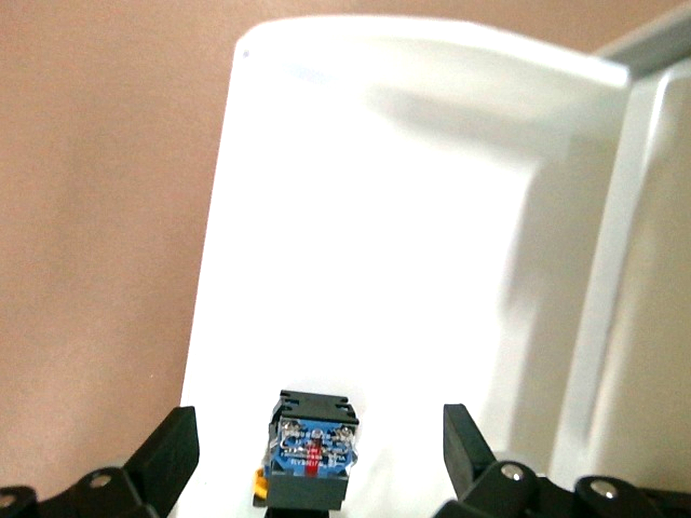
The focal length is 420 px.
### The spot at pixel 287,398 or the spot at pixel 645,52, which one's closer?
The spot at pixel 645,52.

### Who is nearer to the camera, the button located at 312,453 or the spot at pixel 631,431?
The spot at pixel 631,431.

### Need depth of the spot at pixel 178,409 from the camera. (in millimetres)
144 mm.

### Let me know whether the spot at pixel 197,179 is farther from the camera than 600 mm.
No.

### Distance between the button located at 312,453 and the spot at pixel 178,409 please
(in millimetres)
59 mm.

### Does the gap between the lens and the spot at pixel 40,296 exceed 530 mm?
No.

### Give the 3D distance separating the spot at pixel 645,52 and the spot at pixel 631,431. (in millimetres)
132 mm.

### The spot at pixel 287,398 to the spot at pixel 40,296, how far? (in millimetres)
165 mm.

